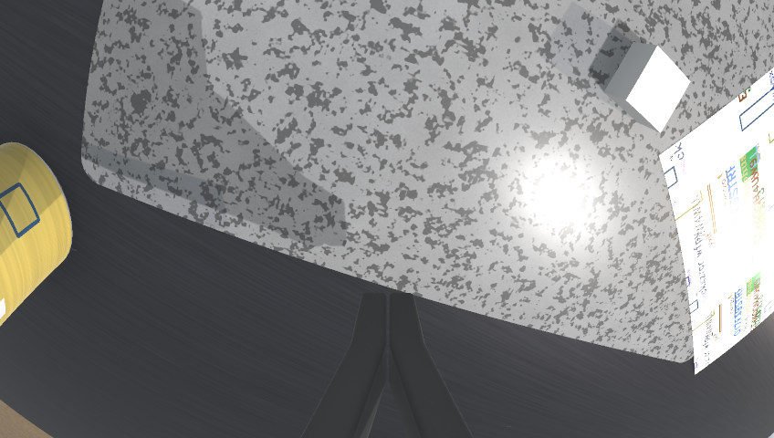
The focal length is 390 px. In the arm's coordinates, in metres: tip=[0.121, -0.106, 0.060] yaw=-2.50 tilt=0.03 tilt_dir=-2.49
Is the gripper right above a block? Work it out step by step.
Block: pixel (647, 85)
Going straight down, the gripper lands at: (385, 256)
Error right in the picture ≈ 0.098 m
Error up in the picture ≈ 0.081 m
Picture right, in the arm's axes = (cos(yaw), sin(yaw)) = (cos(-2.50), sin(-2.50)) = (-0.801, -0.598)
Picture up, in the arm's axes = (-sin(yaw), cos(yaw)) = (0.598, -0.801)
Move = error right × picture right + error up × picture up = 0.098 × (-0.801, -0.598) + 0.081 × (0.598, -0.801) = (-0.030, -0.123) m
Target = tip + move = (0.121, -0.106) + (-0.030, -0.123) = (0.091, -0.229) m
Length of the move = √((-0.030)² + (-0.123)²) = 0.127 m
Lined up (within 0.02 m)? 0.127 ≥ 0.02, so no
